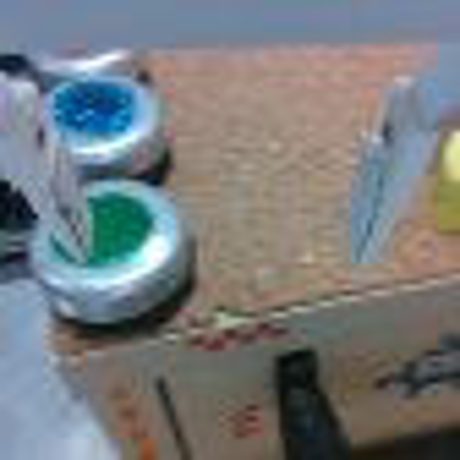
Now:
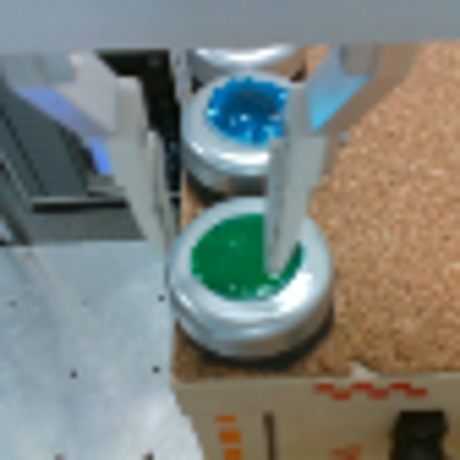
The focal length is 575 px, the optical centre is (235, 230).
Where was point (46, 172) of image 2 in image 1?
out of view
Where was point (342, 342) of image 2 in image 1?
[205, 296]
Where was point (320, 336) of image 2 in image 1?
[184, 294]
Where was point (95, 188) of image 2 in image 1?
out of view
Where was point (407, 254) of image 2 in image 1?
[256, 215]
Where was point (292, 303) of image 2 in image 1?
[151, 263]
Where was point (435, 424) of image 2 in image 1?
[304, 361]
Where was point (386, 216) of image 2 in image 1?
[233, 186]
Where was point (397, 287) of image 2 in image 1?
[249, 244]
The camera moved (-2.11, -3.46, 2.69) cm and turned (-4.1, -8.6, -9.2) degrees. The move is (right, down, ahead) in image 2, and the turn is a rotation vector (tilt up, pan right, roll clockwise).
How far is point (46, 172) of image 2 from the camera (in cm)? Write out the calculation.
In image 1: out of view, so can't triangulate
Depth by eye ~ 173.8 cm
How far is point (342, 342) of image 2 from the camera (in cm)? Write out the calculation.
In image 1: (205, 296)
Lens distortion: small
With the camera's turn undone = (205, 296) rotated by (4.1, 8.6, 9.2) degrees = (284, 256)
Parallax in y = 256 - 342 = -86 px
Pixels from centre = 256 - 230 = 26 px
Depth = (focal length * move down - pixels from centre * move ahead) / parallax = (575 * (-3.46) - 26 * 2.69) / (-86) = (-1989.5 - 69.94) / (-86) = -2059.44 / (-86) = 23.9 cm
